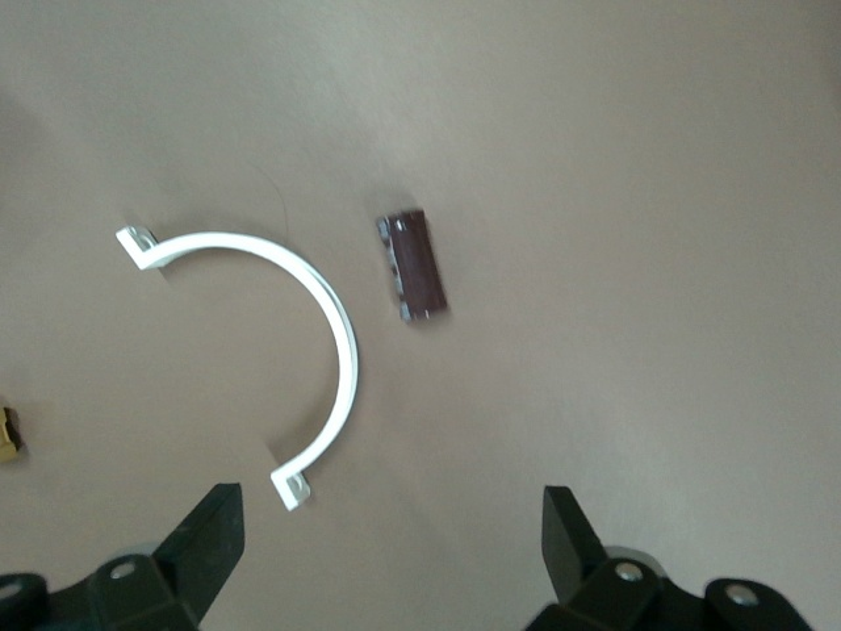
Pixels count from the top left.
required jaw opening for the electrolytic capacitor ... 2.6 centimetres
the electrolytic capacitor estimated length ... 6.4 centimetres
the white curved clamp observed depth ... 30.5 centimetres
